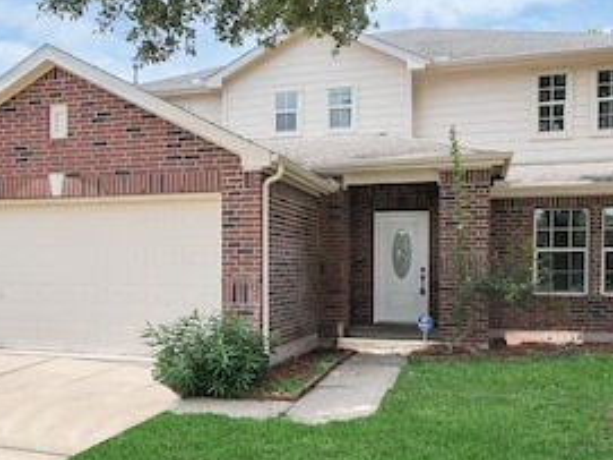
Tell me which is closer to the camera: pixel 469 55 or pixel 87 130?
pixel 87 130

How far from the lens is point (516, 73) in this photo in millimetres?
14826

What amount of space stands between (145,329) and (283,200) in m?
2.57

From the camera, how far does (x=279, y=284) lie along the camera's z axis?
9785 mm

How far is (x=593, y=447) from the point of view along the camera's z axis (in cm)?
579

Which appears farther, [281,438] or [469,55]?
[469,55]

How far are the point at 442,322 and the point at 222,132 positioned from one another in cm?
472

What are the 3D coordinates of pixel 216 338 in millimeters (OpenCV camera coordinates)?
(-1026, 1237, 8045)

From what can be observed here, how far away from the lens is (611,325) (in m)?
12.3

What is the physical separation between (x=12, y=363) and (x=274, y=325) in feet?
12.0

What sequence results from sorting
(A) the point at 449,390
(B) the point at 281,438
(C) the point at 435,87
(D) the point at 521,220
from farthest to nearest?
(C) the point at 435,87 → (D) the point at 521,220 → (A) the point at 449,390 → (B) the point at 281,438

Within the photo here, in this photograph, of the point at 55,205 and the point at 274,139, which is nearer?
the point at 55,205

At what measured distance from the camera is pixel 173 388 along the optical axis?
26.3 feet

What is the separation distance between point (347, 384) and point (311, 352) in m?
2.61

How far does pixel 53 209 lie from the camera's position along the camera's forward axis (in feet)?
34.2

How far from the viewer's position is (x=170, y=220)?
9847 mm

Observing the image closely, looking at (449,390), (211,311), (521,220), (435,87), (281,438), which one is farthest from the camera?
(435,87)

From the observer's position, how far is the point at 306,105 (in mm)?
15544

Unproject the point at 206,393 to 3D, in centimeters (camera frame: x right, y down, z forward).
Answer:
(-111, 183, 790)

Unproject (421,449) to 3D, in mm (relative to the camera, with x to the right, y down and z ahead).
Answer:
(924, 1770, 5703)

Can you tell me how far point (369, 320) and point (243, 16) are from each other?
6.56 metres

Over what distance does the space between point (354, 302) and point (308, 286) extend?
7.60 ft

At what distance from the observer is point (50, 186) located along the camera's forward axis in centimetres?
1019
